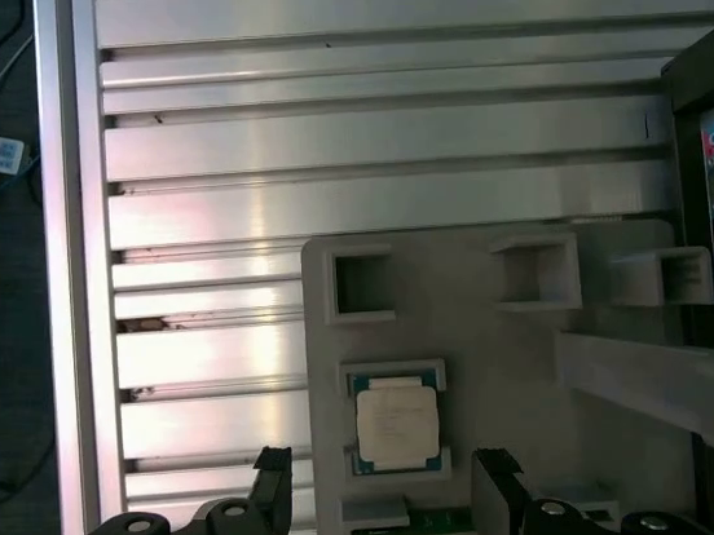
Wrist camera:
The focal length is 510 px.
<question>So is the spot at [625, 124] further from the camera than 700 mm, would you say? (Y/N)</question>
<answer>N</answer>
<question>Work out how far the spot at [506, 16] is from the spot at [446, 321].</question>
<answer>around 186 mm</answer>
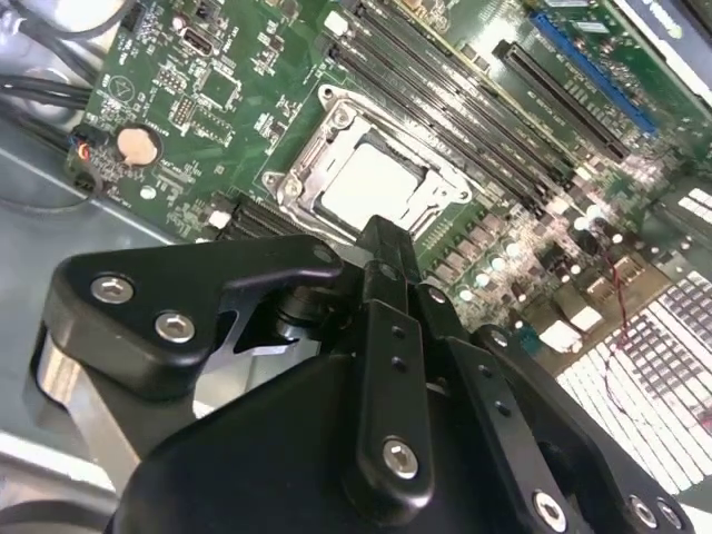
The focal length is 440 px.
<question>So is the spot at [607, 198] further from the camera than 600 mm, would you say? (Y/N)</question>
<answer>N</answer>
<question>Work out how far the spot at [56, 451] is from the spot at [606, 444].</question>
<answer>around 156 mm</answer>
